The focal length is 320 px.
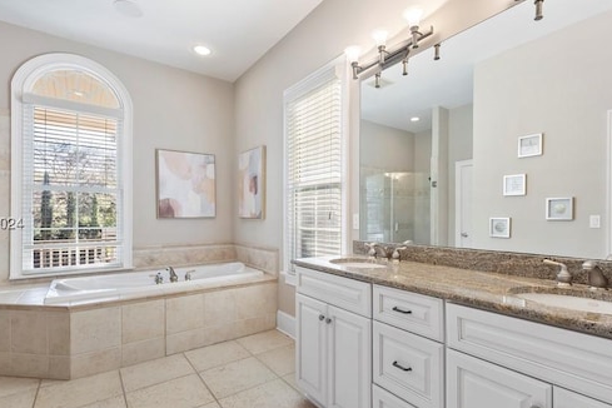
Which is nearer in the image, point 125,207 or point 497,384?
point 497,384

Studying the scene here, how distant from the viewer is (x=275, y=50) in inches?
135

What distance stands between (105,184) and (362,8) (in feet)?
9.89

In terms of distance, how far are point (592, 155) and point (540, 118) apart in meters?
0.27

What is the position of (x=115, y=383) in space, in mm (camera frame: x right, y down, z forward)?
(-1297, 1242, 2226)

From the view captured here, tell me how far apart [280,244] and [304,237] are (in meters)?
0.40

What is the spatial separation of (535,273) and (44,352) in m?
3.09

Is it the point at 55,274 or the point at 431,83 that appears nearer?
the point at 431,83

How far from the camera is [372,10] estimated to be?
2.31 meters

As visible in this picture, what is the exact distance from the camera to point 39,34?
10.9 feet

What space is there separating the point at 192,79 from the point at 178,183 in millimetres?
1256

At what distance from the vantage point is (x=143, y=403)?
197cm

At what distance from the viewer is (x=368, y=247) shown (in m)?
2.24

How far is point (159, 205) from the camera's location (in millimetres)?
3766

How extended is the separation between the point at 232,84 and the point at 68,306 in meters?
3.08

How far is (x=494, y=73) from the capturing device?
1582 mm

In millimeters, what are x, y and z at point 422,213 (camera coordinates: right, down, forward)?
(724, 63, 1941)

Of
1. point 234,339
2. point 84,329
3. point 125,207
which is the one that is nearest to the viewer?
point 84,329

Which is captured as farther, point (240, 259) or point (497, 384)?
point (240, 259)

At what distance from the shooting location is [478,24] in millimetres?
1657

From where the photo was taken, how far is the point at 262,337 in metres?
3.00

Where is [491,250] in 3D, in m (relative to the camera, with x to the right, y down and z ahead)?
(0.93, 0.24, 1.53)

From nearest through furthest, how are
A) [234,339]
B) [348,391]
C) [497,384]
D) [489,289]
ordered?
[497,384] → [489,289] → [348,391] → [234,339]
